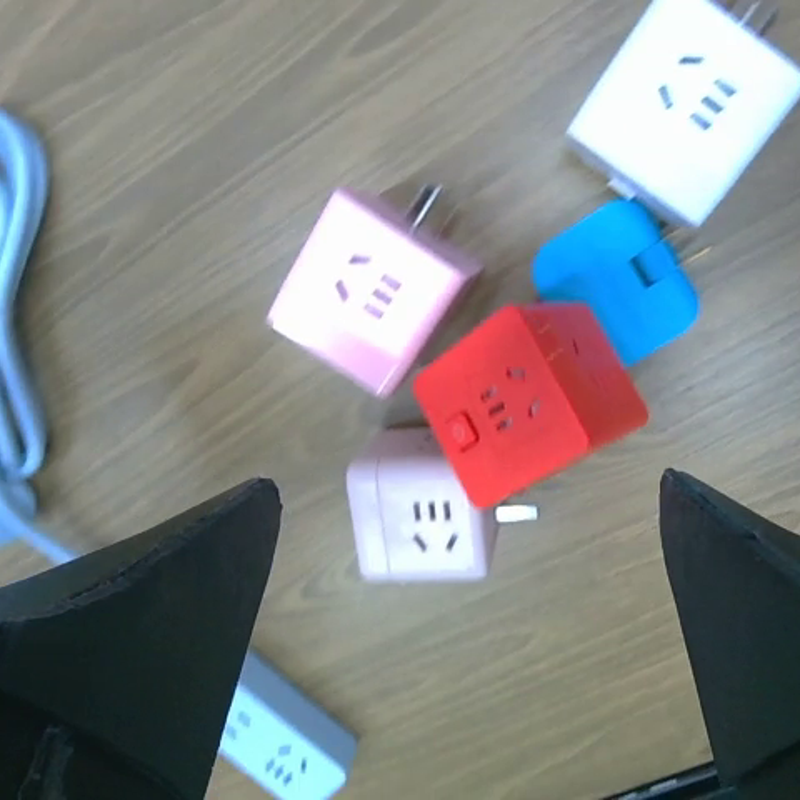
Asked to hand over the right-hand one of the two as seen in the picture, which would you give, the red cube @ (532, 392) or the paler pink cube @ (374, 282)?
the red cube

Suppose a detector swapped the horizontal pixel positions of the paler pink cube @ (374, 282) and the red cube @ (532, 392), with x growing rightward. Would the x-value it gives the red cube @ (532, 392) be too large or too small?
too small

